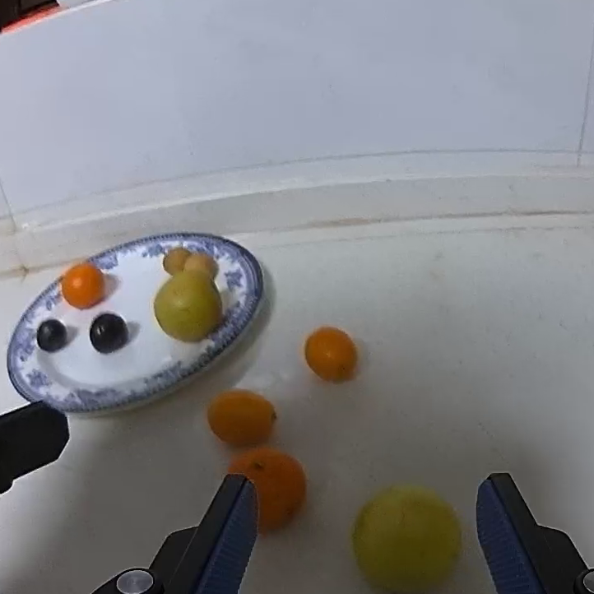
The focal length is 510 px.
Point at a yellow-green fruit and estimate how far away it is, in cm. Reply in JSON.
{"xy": [407, 530], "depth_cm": 19.6}
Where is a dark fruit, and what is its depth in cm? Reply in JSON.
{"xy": [105, 329], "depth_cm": 33.0}
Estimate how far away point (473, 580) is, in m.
0.217
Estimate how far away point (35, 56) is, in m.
0.322
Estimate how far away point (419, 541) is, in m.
0.195
